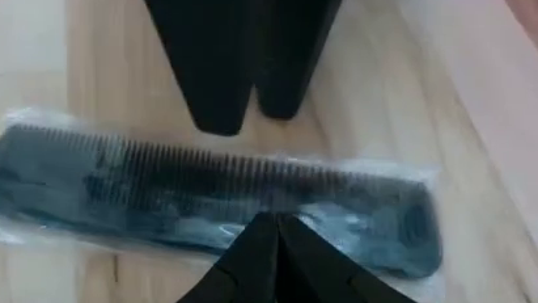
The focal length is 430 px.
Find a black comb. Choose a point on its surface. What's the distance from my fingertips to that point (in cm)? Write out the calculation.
Where the fingertips would meet: at (275, 229), depth ~ 10.9 cm
Black comb: at (96, 184), depth ~ 11.3 cm
Ahead = object depth - fingertip depth = 11.3 - 10.9 = 0.4 cm
Right of the fingertips ~ -4.7 cm
Down from the fingertips ~ -1.1 cm
Distance = sqrt(ahead**2 + right**2 + down**2) = sqrt(0.4**2 + (-4.7)**2 + (-1.1)**2) = 4.8 cm
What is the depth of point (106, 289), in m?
0.101
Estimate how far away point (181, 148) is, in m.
0.123
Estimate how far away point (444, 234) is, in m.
0.120
